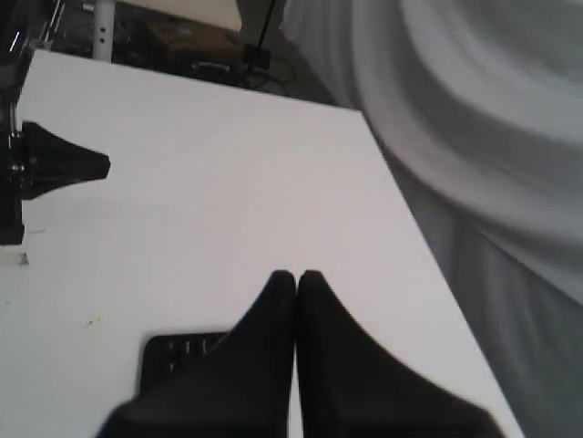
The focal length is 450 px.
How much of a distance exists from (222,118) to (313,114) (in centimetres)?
24.4

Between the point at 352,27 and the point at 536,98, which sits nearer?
the point at 536,98

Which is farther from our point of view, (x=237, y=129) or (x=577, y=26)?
(x=577, y=26)

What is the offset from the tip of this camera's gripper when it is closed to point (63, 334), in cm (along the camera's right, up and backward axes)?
(-25.8, -11.7, -39.1)

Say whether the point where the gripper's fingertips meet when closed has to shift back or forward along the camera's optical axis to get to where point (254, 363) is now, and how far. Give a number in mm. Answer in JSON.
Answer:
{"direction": "back", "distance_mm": 48}

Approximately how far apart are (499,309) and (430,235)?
347mm

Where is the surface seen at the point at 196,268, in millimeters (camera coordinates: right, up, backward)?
(-133, -96, -634)

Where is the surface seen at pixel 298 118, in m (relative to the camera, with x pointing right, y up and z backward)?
(0.017, 0.188, -1.024)

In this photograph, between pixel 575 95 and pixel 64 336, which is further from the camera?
pixel 575 95

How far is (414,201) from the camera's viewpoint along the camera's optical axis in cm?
163.3

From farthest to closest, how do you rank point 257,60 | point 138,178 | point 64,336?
point 257,60, point 138,178, point 64,336

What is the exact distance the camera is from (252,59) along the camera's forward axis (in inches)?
115.78

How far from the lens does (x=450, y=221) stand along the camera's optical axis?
146.4cm

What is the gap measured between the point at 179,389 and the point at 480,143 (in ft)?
4.690

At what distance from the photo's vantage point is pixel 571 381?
1066mm

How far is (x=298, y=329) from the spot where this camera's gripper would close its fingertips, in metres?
0.018

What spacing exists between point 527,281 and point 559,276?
3.61 inches

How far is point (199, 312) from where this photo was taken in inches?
23.17

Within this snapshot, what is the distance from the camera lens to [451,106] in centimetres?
146.0

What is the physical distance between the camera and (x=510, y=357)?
1224 millimetres

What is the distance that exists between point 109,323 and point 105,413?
0.103 meters

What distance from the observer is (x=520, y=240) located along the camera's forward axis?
1.221m

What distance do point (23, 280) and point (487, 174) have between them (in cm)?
122.0

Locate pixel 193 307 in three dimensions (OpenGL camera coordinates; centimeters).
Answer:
(-12.8, -14.0, -59.0)

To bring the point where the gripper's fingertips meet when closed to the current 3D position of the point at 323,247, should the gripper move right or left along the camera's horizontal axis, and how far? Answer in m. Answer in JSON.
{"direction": "right", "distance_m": 0.054}

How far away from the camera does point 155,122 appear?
0.837m

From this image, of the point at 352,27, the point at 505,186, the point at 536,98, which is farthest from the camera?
the point at 352,27
